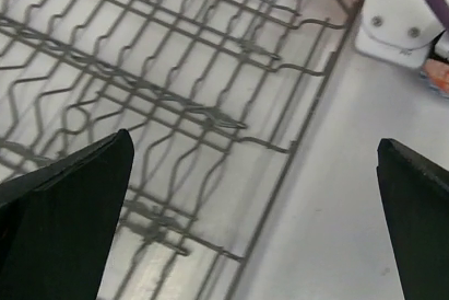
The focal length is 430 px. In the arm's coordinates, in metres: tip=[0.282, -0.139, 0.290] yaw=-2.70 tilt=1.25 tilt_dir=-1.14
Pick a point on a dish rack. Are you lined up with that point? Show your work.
Dish rack: pixel (93, 6)
Where the gripper would land if lowered straight down: (253, 219)
Gap right in the image ~ -0.187 m
Gap up in the image ~ 0.228 m
Image right, in the arm's axes = (cos(yaw), sin(yaw)) = (cos(-2.70), sin(-2.70)) = (-0.904, -0.427)
Image up, in the arm's axes = (-sin(yaw), cos(yaw)) = (0.427, -0.904)
Move = gap right * image right + gap up * image up = -0.187 * (-0.904, -0.427) + 0.228 * (0.427, -0.904) = (0.266, -0.126) m
New position = tip + move = (0.282, -0.139) + (0.266, -0.126) = (0.548, -0.265) m
Distance to move = sqrt(0.266**2 + (-0.126)**2) = 0.294 m
Lined up (within 0.02 m)? 0.294 >= 0.02, so no
